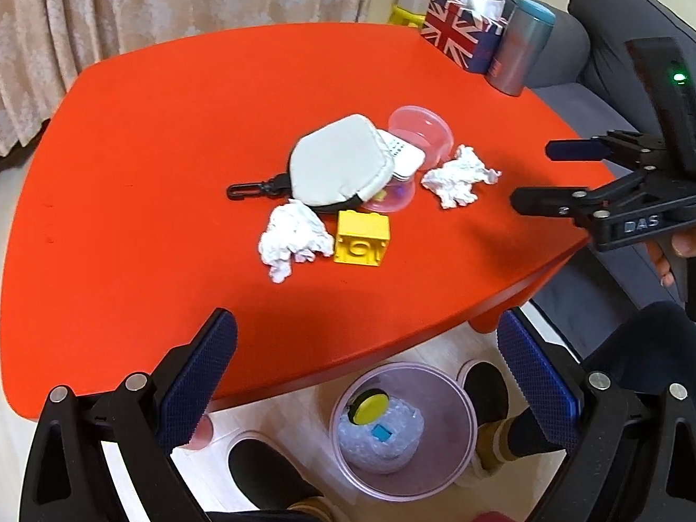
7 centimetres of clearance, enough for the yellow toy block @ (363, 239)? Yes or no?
yes
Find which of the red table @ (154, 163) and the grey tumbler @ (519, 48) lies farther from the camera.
the grey tumbler
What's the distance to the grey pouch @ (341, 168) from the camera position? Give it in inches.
8.8 inches
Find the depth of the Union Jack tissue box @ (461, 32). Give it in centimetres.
45.0 centimetres
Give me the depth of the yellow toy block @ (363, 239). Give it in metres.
0.203 metres
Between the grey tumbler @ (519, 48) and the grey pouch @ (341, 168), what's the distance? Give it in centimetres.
37.9 centimetres
